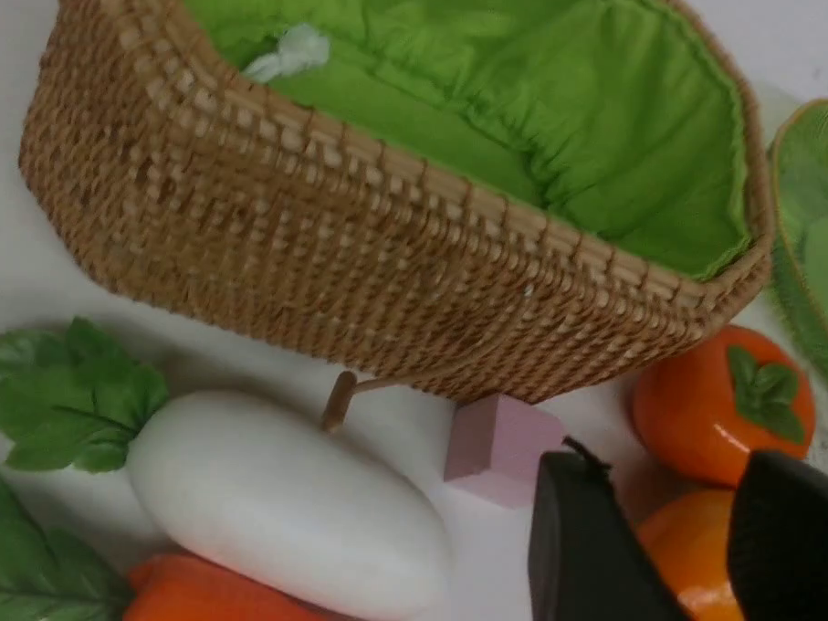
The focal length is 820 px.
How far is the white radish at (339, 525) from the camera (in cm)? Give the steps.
Real size ≈ 12.2 cm
Edge pixels: (139, 435), (447, 575)
Size in pixels = √((447 − 139)² + (575 − 435)²) = 338 px
Depth = focal length × real size ÷ size in pixels = 820 × 12.2 ÷ 338 = 29.6 cm
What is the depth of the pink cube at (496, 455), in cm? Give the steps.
Real size ≈ 4.5 cm
Edge pixels: (479, 496), (520, 401)
Size in pixels = √((520 − 479)² + (496 − 401)²) = 103 px
Depth = focal length × real size ÷ size in pixels = 820 × 4.5 ÷ 103 = 35.8 cm
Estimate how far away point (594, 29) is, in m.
0.36
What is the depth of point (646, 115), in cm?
37.6
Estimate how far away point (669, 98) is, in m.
0.36
